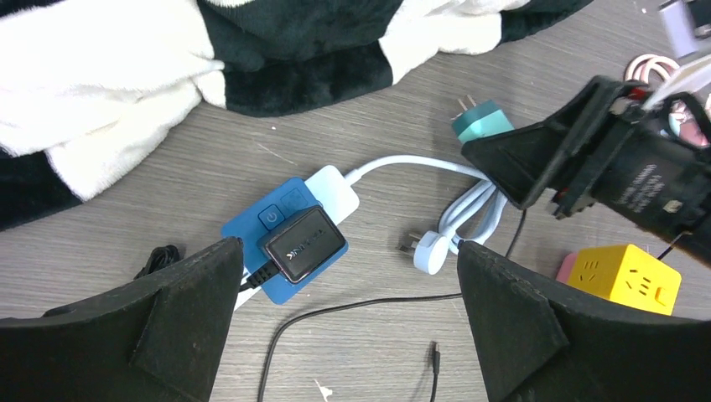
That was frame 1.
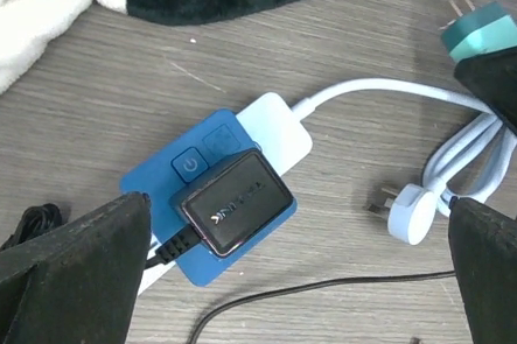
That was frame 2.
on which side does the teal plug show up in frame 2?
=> Right.
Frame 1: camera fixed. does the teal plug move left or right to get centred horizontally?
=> Left.
